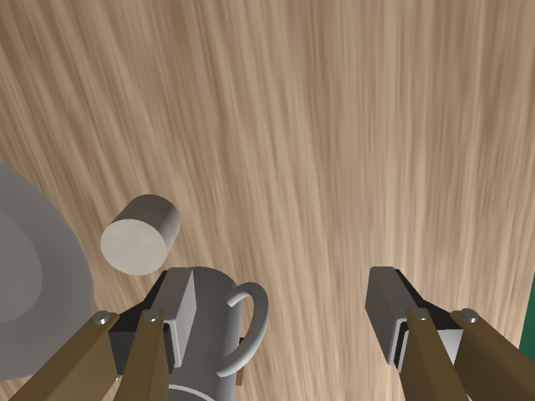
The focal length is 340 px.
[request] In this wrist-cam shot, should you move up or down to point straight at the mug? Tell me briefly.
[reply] The answer is down.
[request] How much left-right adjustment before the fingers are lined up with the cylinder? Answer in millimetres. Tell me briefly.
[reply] Close to 85 mm left.
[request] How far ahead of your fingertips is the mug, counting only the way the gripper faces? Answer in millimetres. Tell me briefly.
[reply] That'd be 60 mm.
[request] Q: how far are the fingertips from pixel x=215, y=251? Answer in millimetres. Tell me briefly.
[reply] It measures 148 mm.
